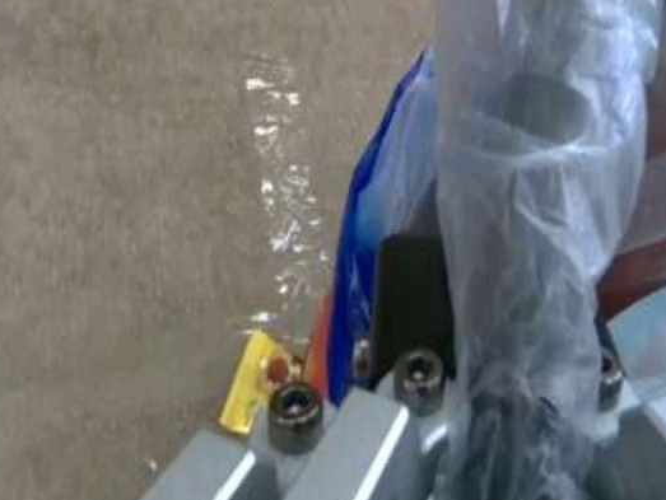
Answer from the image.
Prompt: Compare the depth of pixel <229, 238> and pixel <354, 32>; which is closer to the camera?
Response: Pixel <229, 238>.

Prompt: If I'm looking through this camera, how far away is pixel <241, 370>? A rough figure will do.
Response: 0.45 meters.

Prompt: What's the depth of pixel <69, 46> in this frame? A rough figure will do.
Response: 0.50 meters.

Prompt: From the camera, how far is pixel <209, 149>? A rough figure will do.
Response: 0.50 meters.

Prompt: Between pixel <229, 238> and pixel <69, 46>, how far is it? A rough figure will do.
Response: 0.17 meters.

